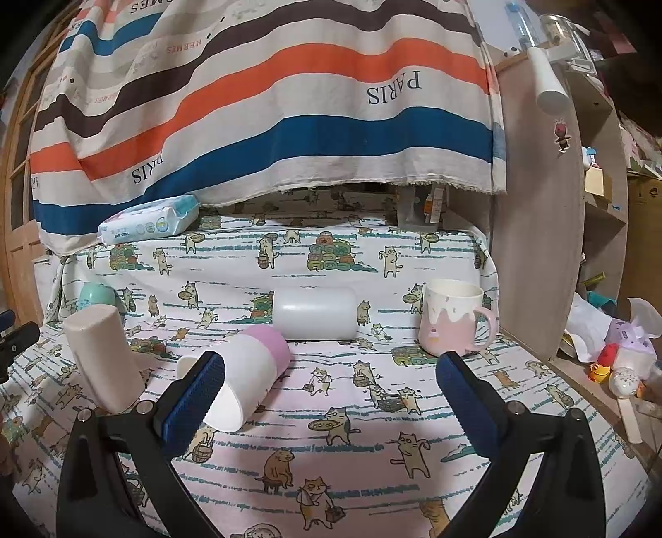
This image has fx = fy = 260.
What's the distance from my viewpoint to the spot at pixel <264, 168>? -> 38.6 centimetres, roughly.
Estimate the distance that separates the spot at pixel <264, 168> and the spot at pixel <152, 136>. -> Approximately 30.1 centimetres.
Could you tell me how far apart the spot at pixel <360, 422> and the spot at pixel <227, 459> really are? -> About 12.4 centimetres, straight-line.
